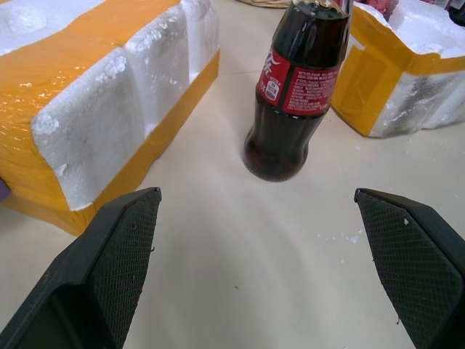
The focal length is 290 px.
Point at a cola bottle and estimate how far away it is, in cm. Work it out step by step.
Position in the image: (294, 87)
Opposite edges: (260, 75), (331, 96)
Apparent size = √((331 - 260)² + (96 - 75)²) = 74 px
Real size ≈ 5.0 cm
Distance from the camera = focal length × real size / apparent size = 290 × 5.0 / 74 = 19.6 cm
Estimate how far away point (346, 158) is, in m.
0.283
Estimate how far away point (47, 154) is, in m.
0.147
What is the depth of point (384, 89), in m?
0.261
